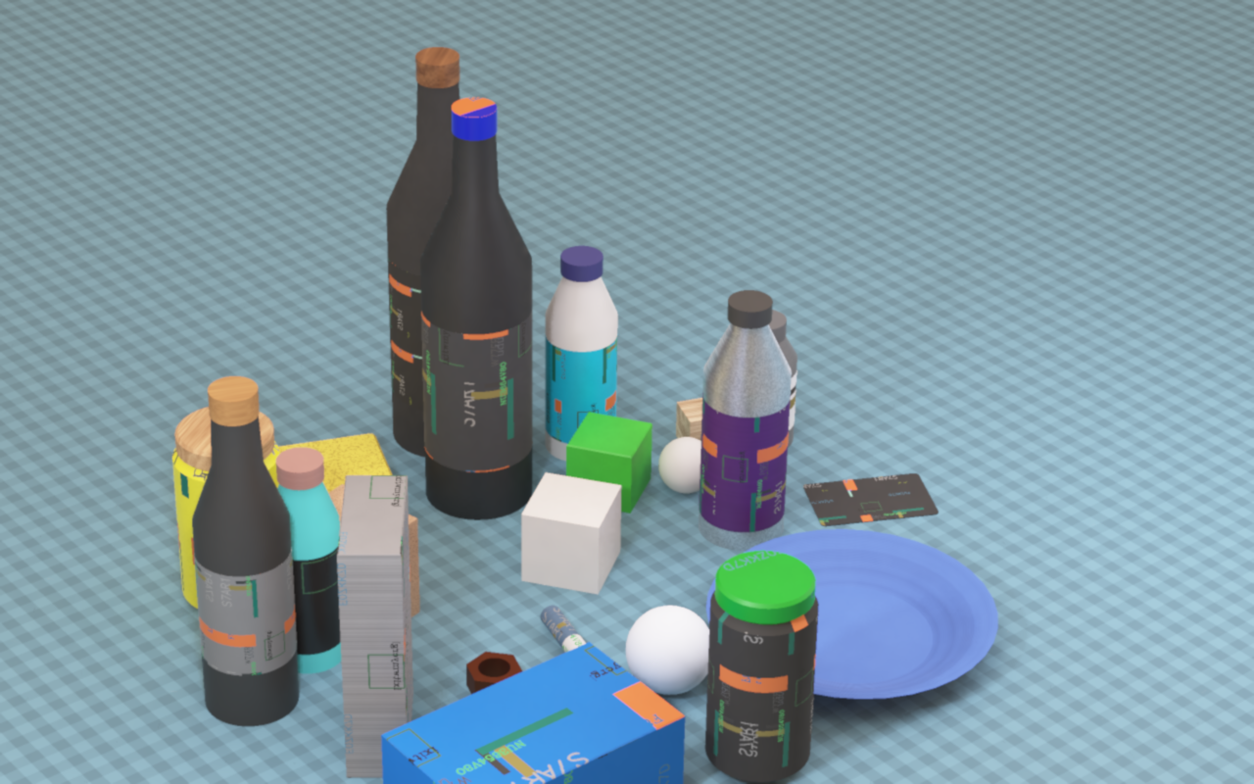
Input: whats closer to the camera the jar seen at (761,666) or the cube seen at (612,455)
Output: The jar
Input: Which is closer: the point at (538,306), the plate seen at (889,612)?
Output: The plate seen at (889,612)
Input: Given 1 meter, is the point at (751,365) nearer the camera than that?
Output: No
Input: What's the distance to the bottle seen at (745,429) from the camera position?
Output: Approximately 2.0 meters
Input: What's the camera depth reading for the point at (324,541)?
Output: Approximately 1.9 meters
